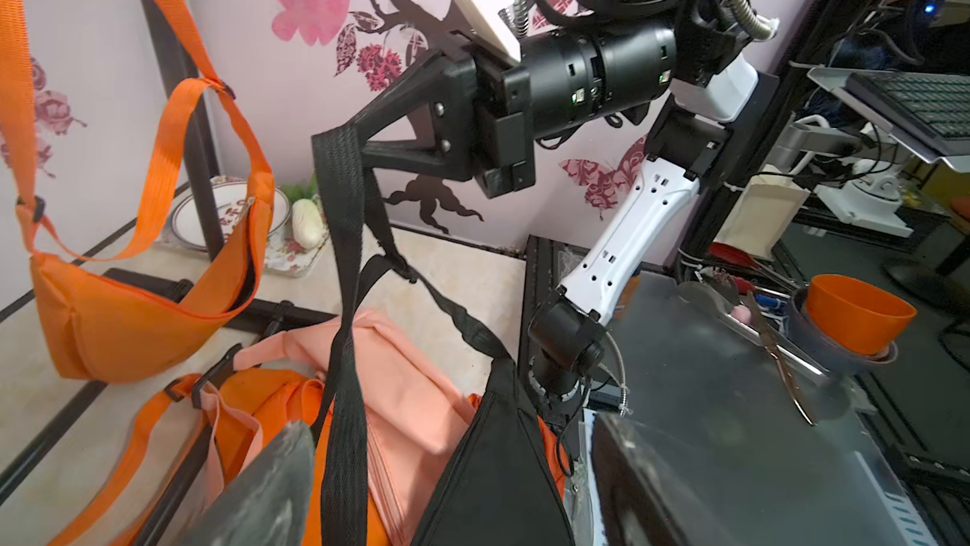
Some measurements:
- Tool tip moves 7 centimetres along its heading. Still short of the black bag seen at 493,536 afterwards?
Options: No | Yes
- Yes
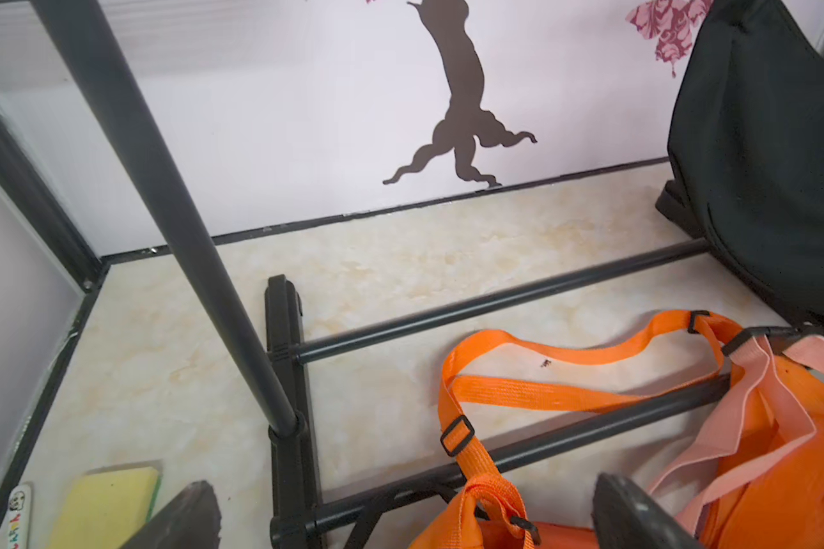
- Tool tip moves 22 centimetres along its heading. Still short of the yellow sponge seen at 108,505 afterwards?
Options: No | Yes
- No
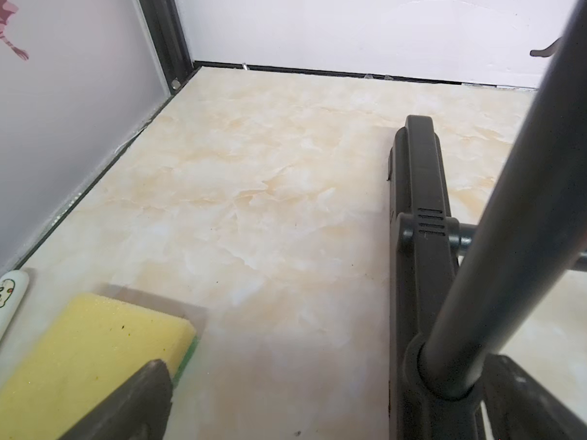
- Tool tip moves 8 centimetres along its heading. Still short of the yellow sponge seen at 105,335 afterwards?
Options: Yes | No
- No
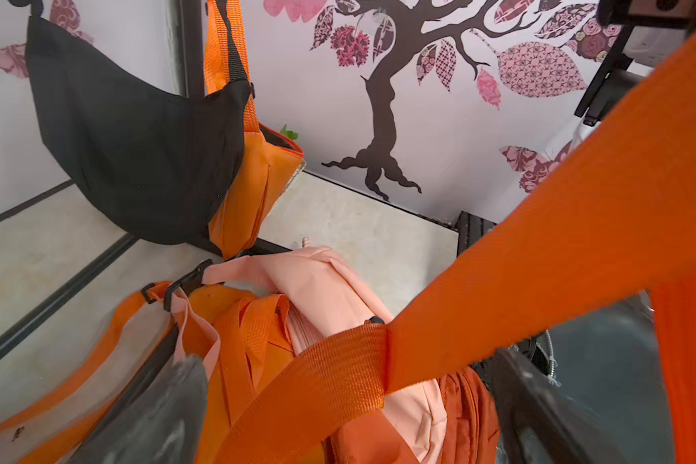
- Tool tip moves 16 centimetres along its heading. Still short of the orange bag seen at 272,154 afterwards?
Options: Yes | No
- Yes
